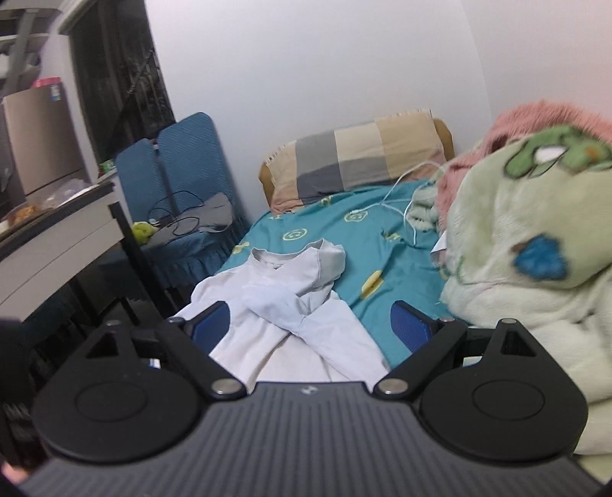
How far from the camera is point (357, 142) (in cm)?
103.5

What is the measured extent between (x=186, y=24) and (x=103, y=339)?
1648 mm

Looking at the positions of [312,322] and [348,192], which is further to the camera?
[348,192]

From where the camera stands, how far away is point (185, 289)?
1252 mm

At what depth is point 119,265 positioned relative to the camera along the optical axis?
3.837 feet

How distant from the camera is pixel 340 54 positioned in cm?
107.3

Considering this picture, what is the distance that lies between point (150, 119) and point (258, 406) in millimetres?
1884

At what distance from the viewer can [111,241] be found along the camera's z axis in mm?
770

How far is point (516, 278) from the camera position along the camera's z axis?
21.1cm

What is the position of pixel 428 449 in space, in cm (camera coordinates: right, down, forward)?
(2.1, 3.7, 3.7)

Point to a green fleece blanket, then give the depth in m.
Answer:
[513,275], 0.215 m

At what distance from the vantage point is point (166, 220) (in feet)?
4.402

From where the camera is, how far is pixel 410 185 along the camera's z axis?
2.964 ft

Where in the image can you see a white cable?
[403, 210]

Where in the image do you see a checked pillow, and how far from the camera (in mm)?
[360,161], 1008 mm

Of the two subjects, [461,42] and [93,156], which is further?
[93,156]

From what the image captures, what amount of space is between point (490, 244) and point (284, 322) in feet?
1.093

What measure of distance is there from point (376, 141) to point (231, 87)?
2.516 feet

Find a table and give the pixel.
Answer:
(57, 237)

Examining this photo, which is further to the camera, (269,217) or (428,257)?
(269,217)

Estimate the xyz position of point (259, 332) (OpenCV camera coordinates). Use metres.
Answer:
(-0.087, 0.161, 0.462)
